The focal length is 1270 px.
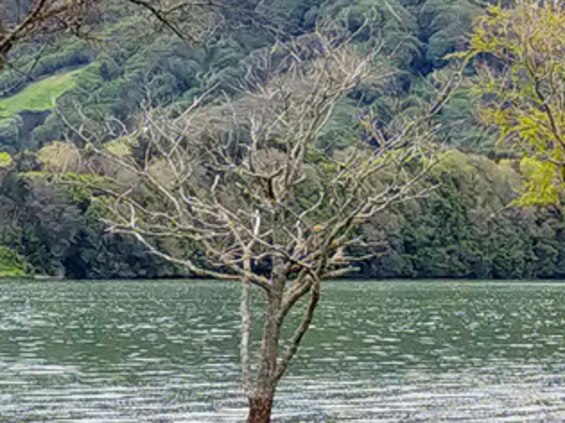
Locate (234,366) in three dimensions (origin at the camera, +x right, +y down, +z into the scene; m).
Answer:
(-2.59, 8.47, 70.54)

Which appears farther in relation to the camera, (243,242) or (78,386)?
(78,386)

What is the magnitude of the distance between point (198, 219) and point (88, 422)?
15.2 metres

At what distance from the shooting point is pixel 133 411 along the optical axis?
2063 inches

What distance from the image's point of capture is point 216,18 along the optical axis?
17361 millimetres

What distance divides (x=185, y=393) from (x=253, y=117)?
23928mm

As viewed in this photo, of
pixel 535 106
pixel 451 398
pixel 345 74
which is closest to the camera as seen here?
pixel 535 106

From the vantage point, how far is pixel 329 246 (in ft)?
112

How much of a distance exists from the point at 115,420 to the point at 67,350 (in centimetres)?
3086

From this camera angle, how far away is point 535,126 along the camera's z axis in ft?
96.8

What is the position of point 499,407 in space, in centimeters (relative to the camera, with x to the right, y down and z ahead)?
(926, 842, 5393)

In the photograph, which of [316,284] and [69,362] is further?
[69,362]

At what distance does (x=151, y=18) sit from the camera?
666 inches

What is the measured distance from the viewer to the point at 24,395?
5787 cm

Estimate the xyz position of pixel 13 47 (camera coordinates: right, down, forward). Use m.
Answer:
(-2.95, -1.82, 14.55)

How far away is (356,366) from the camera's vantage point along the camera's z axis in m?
70.2

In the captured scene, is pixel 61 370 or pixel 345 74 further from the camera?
pixel 61 370

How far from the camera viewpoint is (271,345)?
3469cm

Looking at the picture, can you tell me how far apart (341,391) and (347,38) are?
73.2 ft

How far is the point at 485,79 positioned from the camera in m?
30.1

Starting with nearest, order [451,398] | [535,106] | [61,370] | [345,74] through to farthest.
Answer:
[535,106] < [345,74] < [451,398] < [61,370]

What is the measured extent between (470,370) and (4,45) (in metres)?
57.2

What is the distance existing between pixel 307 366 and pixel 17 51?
55339 millimetres
